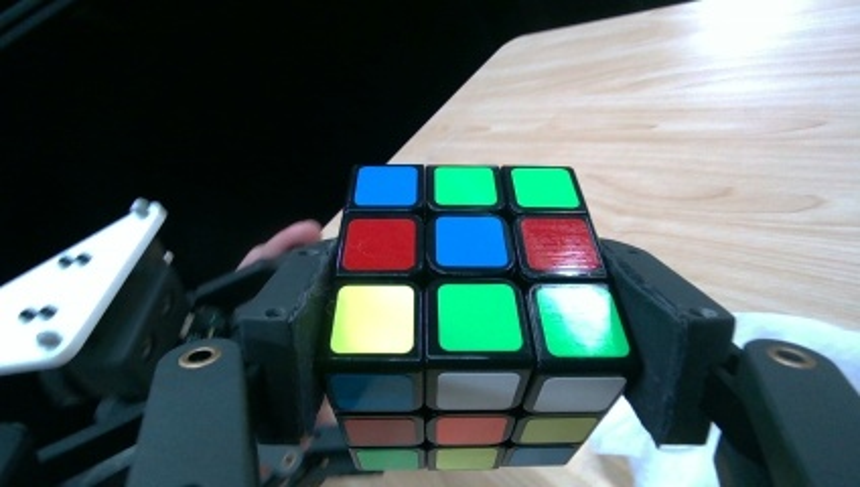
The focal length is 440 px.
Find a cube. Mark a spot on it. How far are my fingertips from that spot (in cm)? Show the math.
Where the fingertips would meet: at (463, 269), depth ≈ 11.2 cm
Cube: at (461, 305), depth ≈ 8.8 cm
Forward = object depth − fingertip depth = 8.8 − 11.2 = -2.4 cm
Right of the fingertips ≈ -0.2 cm
Down from the fingertips ≈ 0.6 cm
Distance = √(forward² + right² + down²) = √((-2.4)² + (-0.2)² + 0.6²) = 2.5 cm
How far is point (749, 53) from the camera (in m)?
0.333
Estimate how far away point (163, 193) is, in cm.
85.4
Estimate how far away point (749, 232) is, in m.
0.236
